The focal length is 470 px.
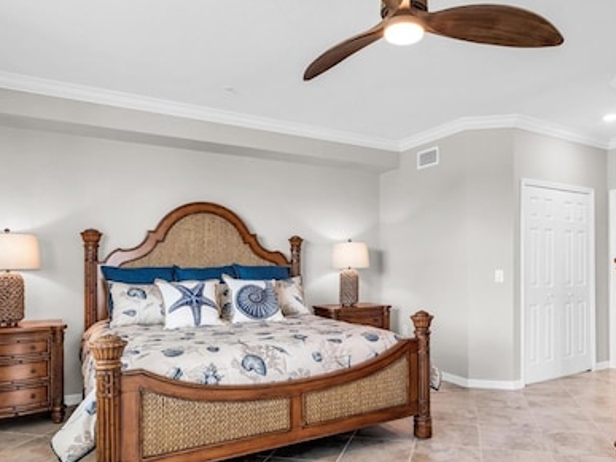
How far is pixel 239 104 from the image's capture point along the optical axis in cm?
433

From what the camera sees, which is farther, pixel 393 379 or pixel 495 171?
pixel 495 171

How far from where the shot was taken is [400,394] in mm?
3131

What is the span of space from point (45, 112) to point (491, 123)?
382cm

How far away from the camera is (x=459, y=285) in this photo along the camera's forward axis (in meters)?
4.58

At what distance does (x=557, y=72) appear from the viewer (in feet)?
11.0

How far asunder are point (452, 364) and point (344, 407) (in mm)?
2109

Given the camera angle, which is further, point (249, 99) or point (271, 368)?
point (249, 99)

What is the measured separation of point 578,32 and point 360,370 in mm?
2512

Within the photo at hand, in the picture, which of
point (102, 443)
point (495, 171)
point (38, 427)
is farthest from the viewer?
point (495, 171)

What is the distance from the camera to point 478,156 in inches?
179

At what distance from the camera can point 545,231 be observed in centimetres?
457

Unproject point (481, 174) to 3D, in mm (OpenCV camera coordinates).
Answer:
(1723, -556, 4508)

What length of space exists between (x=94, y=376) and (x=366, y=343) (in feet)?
5.23

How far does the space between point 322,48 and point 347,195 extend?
2542 mm

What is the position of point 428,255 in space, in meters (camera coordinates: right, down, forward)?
(1.32, 0.27, 4.97)

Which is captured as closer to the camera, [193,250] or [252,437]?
[252,437]

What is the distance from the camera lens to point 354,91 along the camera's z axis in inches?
155

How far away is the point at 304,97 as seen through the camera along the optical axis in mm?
4114

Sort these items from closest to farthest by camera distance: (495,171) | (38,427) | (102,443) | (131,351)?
(102,443) → (131,351) → (38,427) → (495,171)

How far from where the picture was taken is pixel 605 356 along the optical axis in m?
4.87

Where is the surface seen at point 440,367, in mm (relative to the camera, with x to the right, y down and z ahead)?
(1419, 1455, 4804)

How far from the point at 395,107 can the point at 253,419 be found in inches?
116
